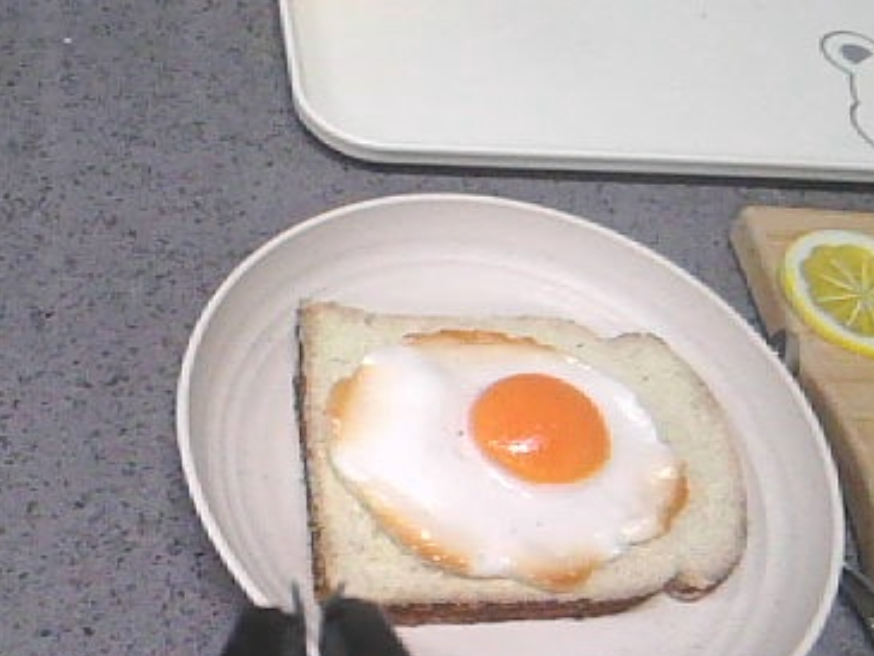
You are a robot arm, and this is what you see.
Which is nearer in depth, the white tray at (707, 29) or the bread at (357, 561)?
the bread

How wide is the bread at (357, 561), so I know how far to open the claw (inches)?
~5.3 in

